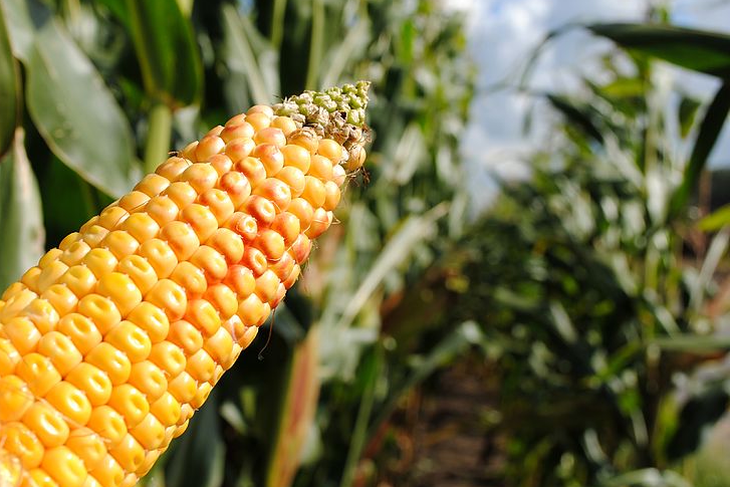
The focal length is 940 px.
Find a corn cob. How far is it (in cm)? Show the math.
Pixel: (156, 302)
Edge pixels: (5, 468), (360, 82)
Size in pixels = √((360 - 5)² + (468 - 82)²) = 524 px
Physical size ≈ 16.6 cm
Distance from the camera = focal length × physical size / size in pixels = 940 × 16.6 / 524 = 29.8 cm
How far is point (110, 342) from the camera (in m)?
0.289
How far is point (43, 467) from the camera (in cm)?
28.1
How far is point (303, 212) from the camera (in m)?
0.309
